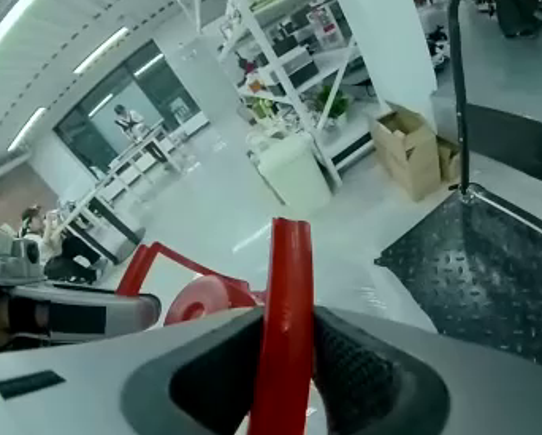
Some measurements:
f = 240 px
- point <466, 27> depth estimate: 1.33 m
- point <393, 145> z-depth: 0.90 m
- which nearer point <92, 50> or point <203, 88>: Point <92, 50>
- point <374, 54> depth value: 0.90 m
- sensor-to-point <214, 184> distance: 2.51 m
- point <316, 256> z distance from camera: 1.16 m
